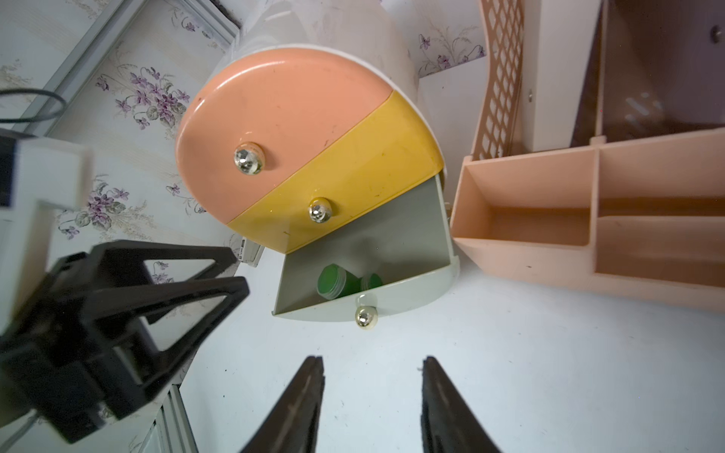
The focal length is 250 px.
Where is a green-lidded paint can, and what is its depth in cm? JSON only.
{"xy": [338, 284], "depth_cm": 24.2}
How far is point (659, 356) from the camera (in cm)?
16.8
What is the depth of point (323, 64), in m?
0.152
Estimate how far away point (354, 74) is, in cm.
15.5
